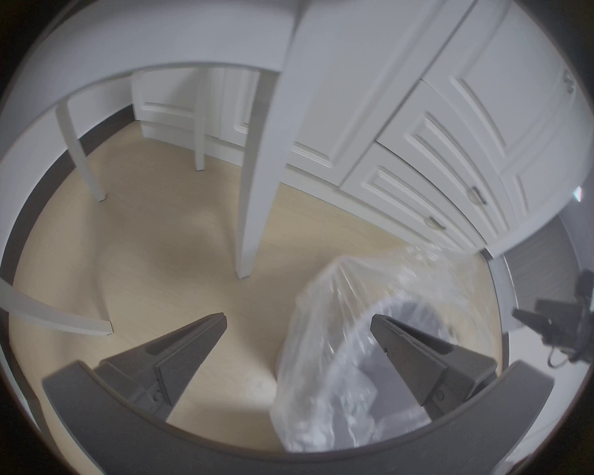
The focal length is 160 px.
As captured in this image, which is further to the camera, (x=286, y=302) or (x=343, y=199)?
(x=343, y=199)

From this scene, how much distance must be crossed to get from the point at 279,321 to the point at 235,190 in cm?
37.4

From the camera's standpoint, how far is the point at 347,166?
415 mm

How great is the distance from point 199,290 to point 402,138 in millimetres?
577

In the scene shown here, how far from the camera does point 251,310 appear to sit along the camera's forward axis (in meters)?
0.313

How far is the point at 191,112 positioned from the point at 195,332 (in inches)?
22.22

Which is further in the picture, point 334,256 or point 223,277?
point 334,256

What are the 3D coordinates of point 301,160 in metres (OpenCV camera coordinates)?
(0.014, -0.224, 0.431)

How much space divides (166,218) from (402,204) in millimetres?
699

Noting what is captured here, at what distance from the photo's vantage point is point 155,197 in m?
0.346

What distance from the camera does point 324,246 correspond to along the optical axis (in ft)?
1.516

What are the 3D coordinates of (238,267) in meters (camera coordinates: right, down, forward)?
(-0.106, 0.054, 0.284)

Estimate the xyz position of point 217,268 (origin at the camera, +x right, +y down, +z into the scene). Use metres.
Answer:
(-0.176, 0.066, 0.329)

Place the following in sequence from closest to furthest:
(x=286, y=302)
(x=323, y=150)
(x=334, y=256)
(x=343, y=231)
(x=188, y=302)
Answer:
1. (x=188, y=302)
2. (x=286, y=302)
3. (x=323, y=150)
4. (x=334, y=256)
5. (x=343, y=231)

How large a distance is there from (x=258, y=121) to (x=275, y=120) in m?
0.013

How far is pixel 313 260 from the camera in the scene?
16.69 inches

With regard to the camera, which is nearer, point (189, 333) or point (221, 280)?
point (189, 333)

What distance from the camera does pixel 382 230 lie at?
0.596m

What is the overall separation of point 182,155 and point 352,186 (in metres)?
0.584

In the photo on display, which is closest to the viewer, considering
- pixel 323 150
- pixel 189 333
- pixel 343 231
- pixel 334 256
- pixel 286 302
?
pixel 189 333

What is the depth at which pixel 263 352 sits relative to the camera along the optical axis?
27.7cm

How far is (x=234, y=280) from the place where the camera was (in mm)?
330

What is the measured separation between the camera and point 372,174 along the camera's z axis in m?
0.415
